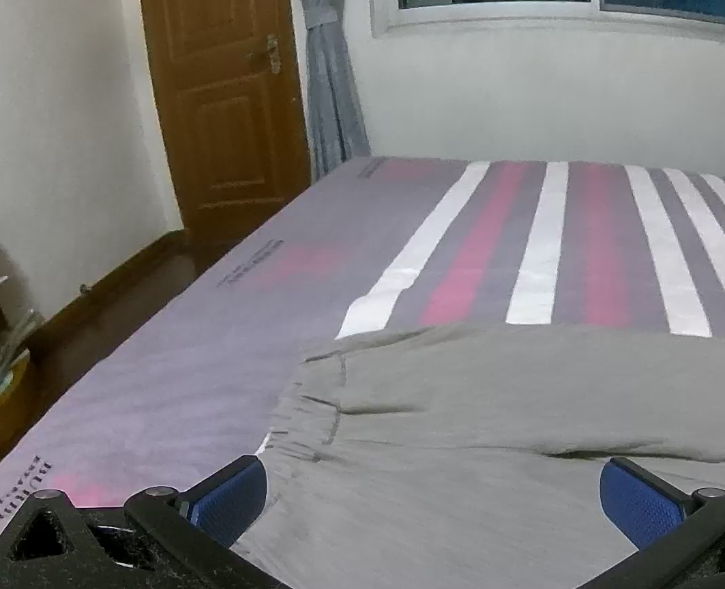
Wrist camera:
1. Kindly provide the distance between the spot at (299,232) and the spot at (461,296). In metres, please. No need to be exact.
0.42
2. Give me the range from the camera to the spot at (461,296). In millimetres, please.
662
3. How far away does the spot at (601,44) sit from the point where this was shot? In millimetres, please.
1584
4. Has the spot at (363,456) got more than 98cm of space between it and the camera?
No.
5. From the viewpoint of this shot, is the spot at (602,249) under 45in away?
Yes.
